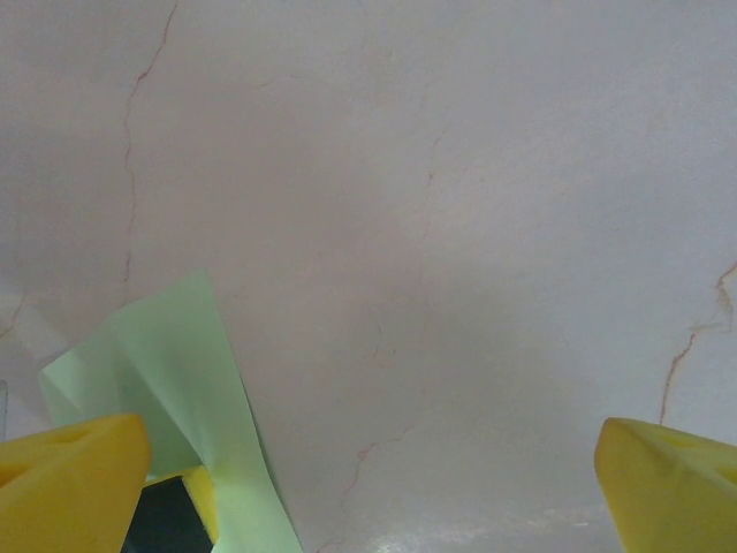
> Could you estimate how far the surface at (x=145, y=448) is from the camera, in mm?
94
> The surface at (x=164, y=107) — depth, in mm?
221
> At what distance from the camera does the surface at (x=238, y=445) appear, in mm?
225
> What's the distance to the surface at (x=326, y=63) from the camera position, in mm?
176
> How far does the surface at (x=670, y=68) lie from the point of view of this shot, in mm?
124
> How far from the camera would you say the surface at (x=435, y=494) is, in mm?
175
